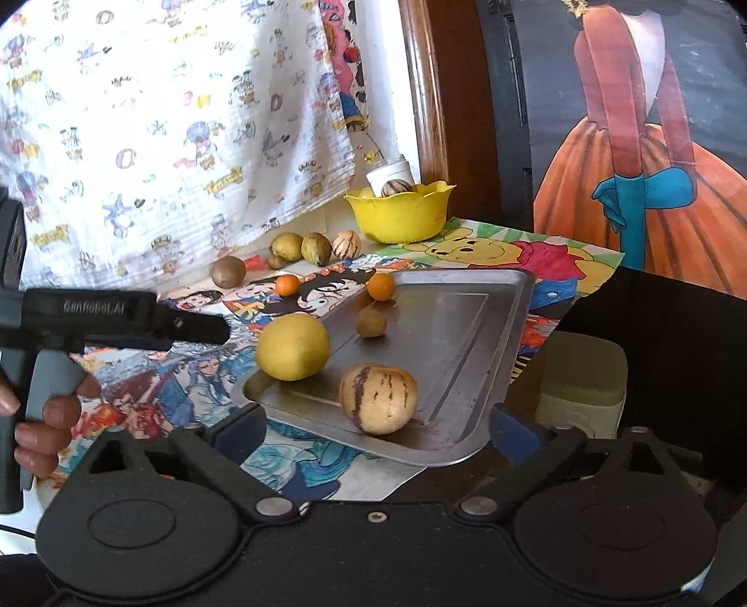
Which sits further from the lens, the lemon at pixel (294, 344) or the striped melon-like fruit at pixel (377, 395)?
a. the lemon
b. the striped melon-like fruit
a. the lemon
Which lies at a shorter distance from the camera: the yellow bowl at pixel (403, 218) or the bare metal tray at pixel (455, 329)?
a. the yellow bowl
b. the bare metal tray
b. the bare metal tray
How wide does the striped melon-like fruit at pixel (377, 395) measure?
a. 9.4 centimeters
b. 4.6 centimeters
b. 4.6 centimeters
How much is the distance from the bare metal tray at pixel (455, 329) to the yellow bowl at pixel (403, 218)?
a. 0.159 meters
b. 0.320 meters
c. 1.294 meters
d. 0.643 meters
b. 0.320 meters
